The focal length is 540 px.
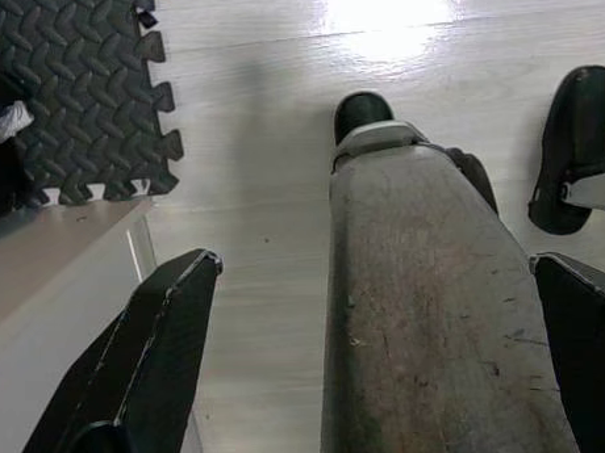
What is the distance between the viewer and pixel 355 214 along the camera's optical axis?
189 mm

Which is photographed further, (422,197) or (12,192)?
(12,192)

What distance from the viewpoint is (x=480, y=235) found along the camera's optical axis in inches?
6.35

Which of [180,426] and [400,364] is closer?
[180,426]

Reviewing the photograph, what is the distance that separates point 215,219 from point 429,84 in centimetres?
28.8

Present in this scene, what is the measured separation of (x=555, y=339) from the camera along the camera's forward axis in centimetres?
9.5

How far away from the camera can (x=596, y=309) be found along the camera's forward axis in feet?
0.277

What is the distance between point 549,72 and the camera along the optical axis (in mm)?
564

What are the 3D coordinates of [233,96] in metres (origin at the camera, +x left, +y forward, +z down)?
(0.074, 0.590, -0.142)

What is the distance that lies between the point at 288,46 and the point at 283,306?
0.307 metres

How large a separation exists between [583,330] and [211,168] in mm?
555

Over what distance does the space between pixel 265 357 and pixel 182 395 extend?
24.40 inches

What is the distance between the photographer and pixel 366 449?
10.7 cm

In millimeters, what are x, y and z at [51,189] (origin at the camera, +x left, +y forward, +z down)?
(279, 626, -42)

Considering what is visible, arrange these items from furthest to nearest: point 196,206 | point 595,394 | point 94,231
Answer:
point 196,206
point 94,231
point 595,394

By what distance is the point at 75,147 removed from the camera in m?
0.606

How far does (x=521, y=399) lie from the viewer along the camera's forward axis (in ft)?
0.348

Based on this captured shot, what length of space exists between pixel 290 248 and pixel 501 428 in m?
0.545

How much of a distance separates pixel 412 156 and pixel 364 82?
1.173ft

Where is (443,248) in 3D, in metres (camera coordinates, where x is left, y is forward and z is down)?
(-0.042, 0.155, 0.007)

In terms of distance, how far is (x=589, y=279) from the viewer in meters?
0.089

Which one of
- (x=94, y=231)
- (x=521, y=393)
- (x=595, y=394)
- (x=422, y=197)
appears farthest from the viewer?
(x=94, y=231)

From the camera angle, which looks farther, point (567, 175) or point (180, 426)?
point (567, 175)
